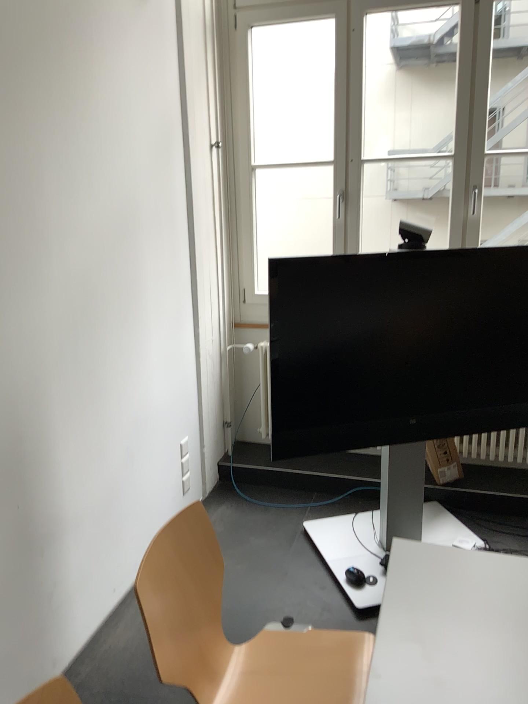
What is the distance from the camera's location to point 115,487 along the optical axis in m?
2.40

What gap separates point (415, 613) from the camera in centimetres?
126

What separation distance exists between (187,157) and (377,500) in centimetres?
202

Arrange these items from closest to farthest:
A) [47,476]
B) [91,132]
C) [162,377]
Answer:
[47,476] → [91,132] → [162,377]

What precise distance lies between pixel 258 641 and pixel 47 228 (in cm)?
140

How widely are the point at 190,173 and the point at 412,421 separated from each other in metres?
1.61

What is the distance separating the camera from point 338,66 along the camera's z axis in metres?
3.05

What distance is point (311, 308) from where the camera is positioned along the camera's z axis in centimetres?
231

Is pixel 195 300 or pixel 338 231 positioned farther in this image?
pixel 338 231

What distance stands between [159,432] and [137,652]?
93 centimetres

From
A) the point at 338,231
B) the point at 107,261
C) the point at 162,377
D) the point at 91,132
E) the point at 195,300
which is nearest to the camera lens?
the point at 91,132

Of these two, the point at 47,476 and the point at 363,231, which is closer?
the point at 47,476

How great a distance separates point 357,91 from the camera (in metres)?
3.07

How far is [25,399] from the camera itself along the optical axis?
1.80 metres

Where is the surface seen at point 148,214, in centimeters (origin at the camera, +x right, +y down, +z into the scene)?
(-50, -56, 254)

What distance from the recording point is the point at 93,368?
218 cm

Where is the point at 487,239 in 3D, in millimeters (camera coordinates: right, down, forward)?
(1176, -552, 3076)

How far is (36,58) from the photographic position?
1.78 metres

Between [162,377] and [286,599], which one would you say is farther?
[162,377]

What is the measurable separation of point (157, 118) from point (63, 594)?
1.94m

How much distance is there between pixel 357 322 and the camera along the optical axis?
2.40 m

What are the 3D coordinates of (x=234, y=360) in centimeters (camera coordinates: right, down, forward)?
(-18, 10, 361)

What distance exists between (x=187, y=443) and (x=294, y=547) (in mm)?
735
